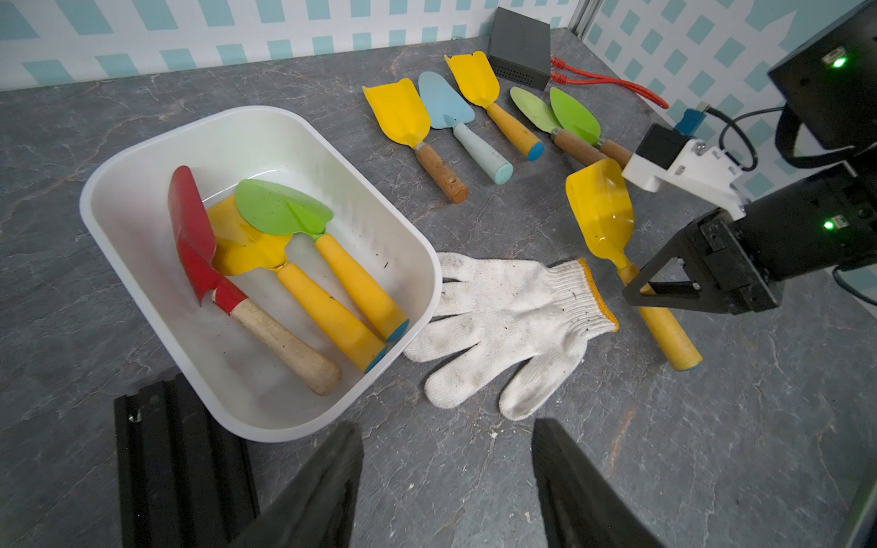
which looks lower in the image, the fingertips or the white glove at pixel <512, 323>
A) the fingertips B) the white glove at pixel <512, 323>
A
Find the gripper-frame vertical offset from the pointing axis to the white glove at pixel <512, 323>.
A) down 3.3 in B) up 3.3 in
A
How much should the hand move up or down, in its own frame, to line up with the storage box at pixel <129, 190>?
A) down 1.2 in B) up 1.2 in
B
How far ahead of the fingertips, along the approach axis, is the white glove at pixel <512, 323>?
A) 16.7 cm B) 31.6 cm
A
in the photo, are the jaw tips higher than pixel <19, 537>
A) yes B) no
A
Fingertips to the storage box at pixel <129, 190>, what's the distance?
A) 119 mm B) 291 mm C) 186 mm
B
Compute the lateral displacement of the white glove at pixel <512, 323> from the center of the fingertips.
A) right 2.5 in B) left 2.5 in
A
